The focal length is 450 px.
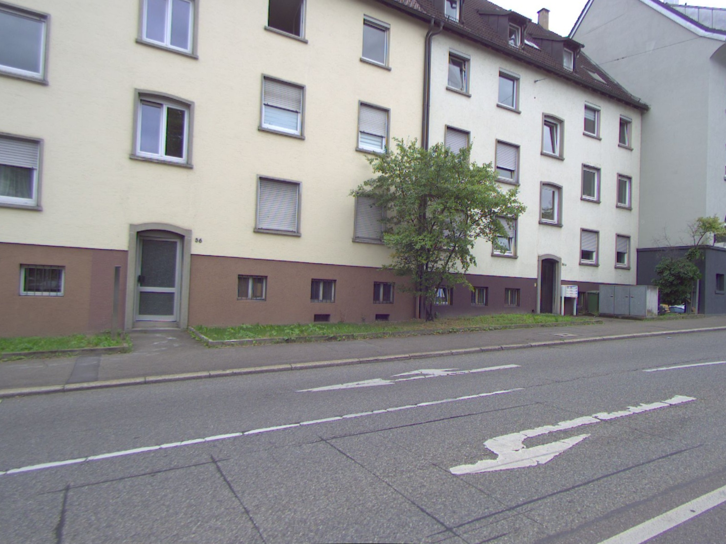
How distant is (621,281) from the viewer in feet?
61.3

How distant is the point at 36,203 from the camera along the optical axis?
10610 mm

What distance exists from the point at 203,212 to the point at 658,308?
18444mm

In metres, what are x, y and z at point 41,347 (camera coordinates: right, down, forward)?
(-5.81, 1.32, 8.18)

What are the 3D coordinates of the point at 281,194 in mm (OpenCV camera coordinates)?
(-2488, -2254, 13632)

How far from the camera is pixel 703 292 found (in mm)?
20290

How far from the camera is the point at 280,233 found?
533 inches

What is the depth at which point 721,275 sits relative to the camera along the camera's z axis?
21.2 metres

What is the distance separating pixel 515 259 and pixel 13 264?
16534 millimetres

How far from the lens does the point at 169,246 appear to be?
1231 centimetres

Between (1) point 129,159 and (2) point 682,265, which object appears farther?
(2) point 682,265

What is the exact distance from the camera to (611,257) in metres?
21.8

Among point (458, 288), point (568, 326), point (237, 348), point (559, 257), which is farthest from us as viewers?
point (559, 257)

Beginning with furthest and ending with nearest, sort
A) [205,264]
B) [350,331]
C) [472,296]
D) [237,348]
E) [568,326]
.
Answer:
[472,296] > [568,326] > [205,264] > [350,331] > [237,348]

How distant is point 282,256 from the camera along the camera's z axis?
13.6 m

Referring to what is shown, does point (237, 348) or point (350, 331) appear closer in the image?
point (237, 348)

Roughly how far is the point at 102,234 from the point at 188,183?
8.10 ft

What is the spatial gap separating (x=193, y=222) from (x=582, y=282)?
1724 centimetres

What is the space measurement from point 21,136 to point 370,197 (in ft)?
30.9

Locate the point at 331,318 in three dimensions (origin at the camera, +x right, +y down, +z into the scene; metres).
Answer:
(-1.00, 1.43, 14.39)

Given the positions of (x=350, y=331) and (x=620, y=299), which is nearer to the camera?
(x=350, y=331)

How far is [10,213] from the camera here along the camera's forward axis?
10.4 metres

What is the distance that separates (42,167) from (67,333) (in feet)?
12.5
